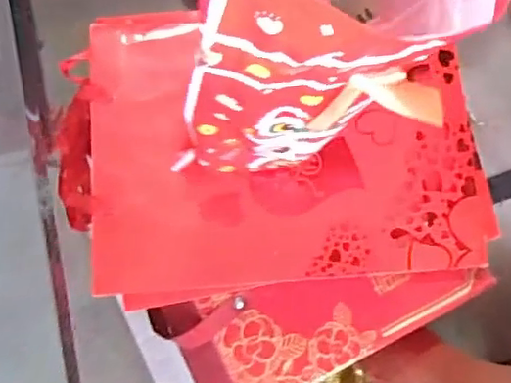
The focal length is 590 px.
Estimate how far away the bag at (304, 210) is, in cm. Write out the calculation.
Edge pixels: (72, 202), (493, 202)
Real size ≈ 29.4 cm
Size in pixels = 493 − 72 = 421 px
Distance from the camera = focal length × real size / size in pixels = 590 × 29.4 / 421 = 41.2 cm
